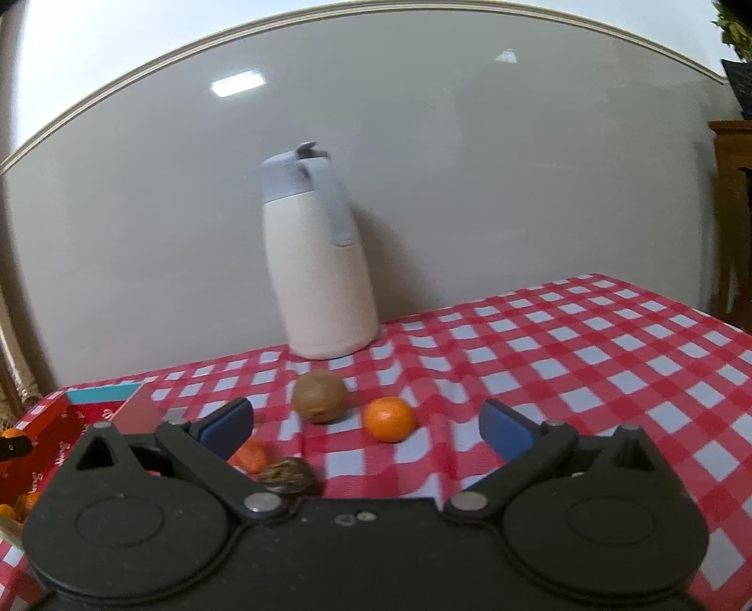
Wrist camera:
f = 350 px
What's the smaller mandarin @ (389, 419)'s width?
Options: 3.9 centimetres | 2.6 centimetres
3.9 centimetres
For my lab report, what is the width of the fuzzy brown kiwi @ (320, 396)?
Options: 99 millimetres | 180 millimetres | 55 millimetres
55 millimetres
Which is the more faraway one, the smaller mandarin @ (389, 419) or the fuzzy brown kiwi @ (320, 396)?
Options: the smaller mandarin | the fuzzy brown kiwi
the fuzzy brown kiwi
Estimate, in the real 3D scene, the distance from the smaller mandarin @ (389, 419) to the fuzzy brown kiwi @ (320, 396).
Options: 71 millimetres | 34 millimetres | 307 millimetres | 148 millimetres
71 millimetres
